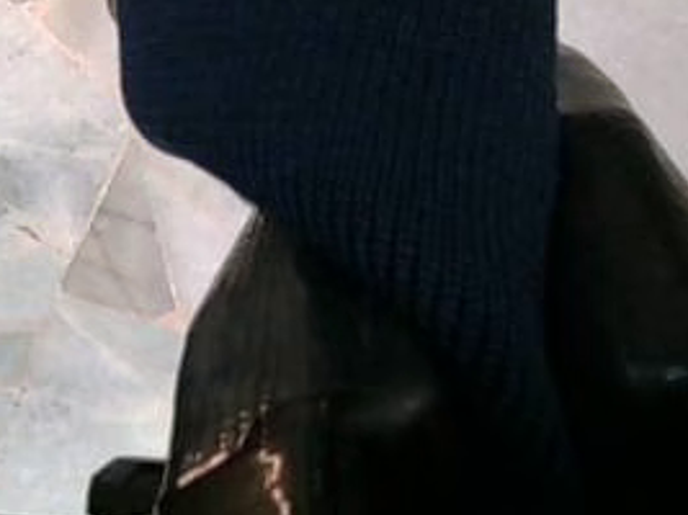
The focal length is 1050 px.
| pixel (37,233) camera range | 88.5 centimetres. |
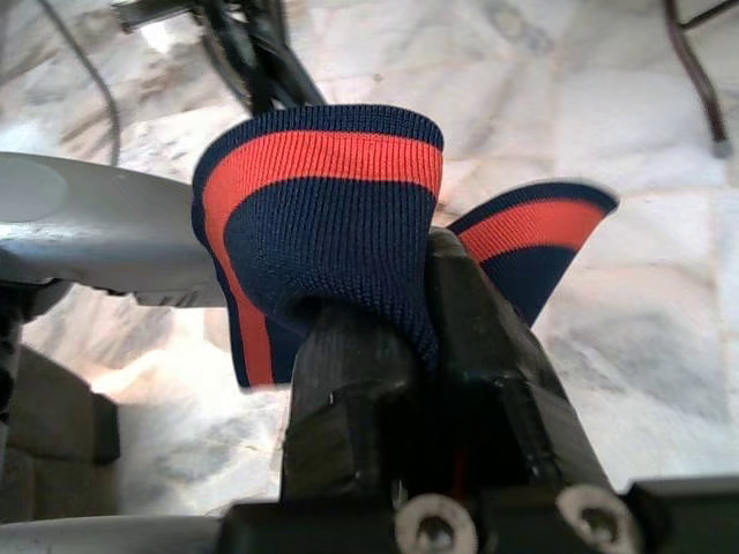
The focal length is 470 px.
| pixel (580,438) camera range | 7.4 centimetres. |
